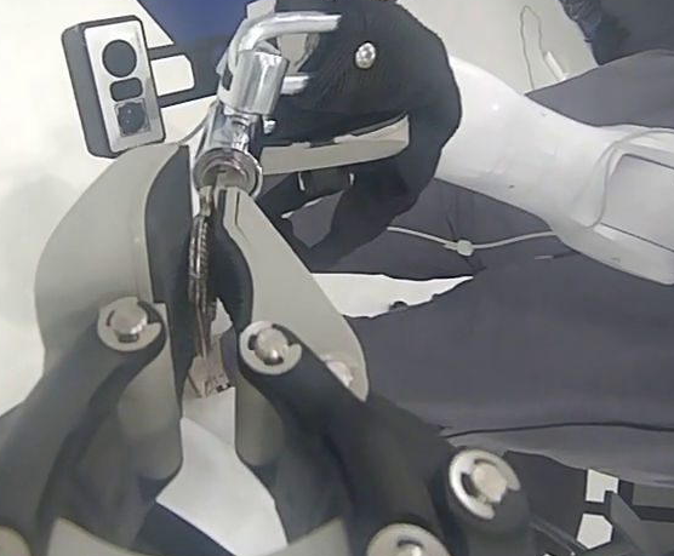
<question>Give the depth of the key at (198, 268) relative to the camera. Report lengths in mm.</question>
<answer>118 mm</answer>
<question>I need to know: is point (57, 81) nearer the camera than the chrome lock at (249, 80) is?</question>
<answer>No</answer>
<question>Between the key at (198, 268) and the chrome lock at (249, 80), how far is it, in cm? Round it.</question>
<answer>6 cm</answer>
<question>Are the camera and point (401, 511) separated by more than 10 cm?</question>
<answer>No</answer>
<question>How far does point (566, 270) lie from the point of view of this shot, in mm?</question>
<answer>617 mm</answer>
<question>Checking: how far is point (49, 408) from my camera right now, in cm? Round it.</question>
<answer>8 cm</answer>
